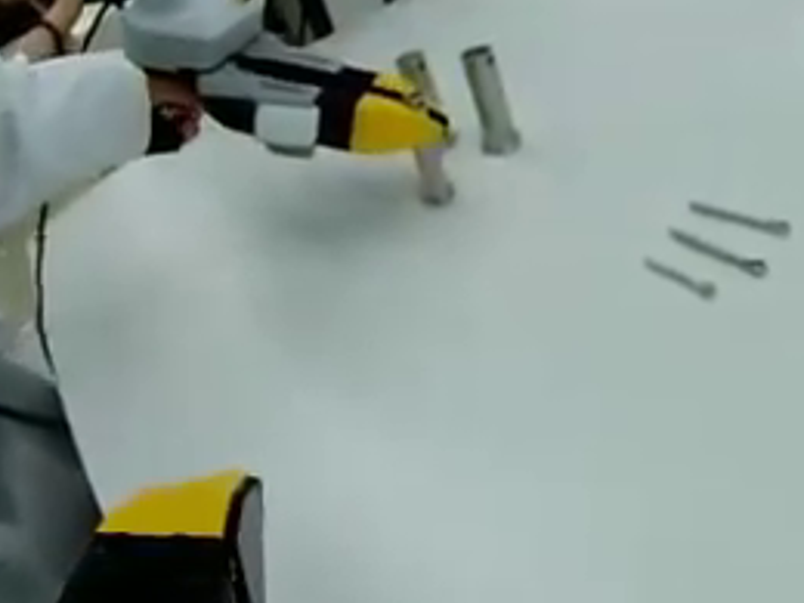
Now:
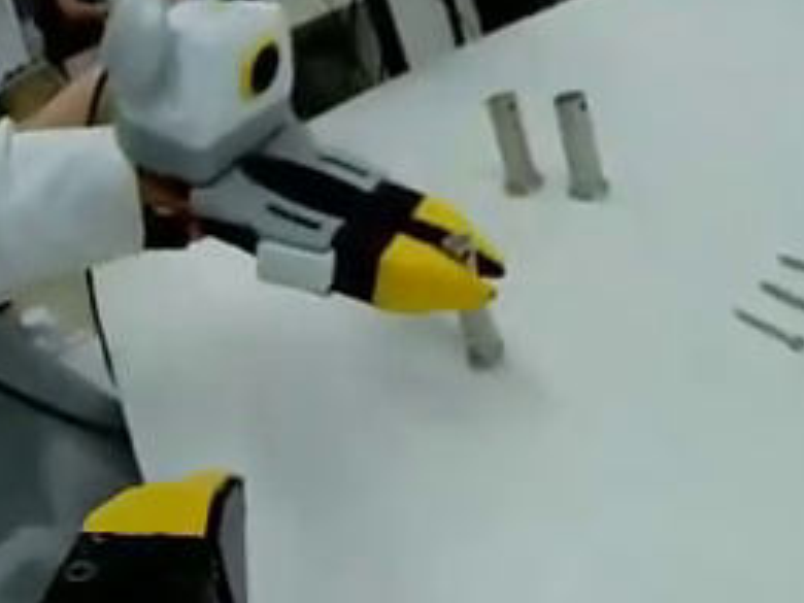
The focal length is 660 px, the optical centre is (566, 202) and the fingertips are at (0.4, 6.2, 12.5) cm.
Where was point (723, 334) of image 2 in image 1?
[637, 284]
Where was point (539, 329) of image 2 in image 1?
[460, 282]
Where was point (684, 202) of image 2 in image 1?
[598, 151]
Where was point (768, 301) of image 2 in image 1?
[676, 248]
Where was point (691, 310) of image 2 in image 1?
[606, 261]
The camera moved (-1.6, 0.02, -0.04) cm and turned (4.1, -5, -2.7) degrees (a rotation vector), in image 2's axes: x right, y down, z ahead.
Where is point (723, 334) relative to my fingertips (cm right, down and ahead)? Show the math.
Same point in image 1: (637, 284)
Lens distortion: too large to triangulate
Depth ≈ 28.0 cm
Right of the camera ≈ 6.9 cm
Down from the camera ≈ 5.8 cm
From the fingertips = (right, down, depth) - fingertips = (6.9, 5.8, 28.0) - (0.4, 6.2, 12.5) = (6.5, -0.4, 15.5) cm
Would closing now pinch that exact spot? no
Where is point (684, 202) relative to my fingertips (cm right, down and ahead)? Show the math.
Same point in image 1: (598, 151)
Lens distortion: too large to triangulate
Depth ≈ 37.7 cm
Right of the camera = (x - centre x) * depth / focal length = (684 - 566) * 37.7 / 660 = 6.7 cm
Down from the camera = (y - centre y) * depth / focal length = (202 - 202) * 37.7 / 660 = 0.0 cm
From the fingertips = (right, down, depth) - fingertips = (6.7, 0.0, 37.7) - (0.4, 6.2, 12.5) = (6.3, -6.2, 25.2) cm
Would closing now pinch that exact spot? no
